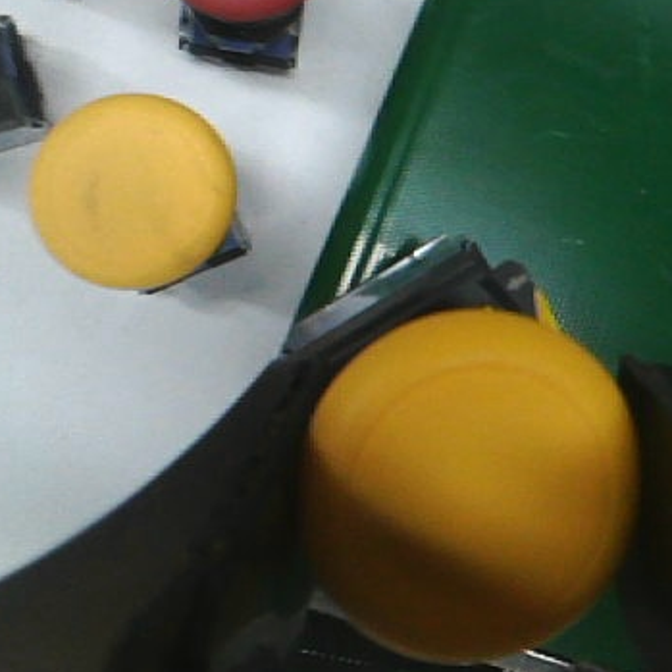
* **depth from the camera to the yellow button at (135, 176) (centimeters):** 18.3
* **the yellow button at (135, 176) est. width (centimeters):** 3.7
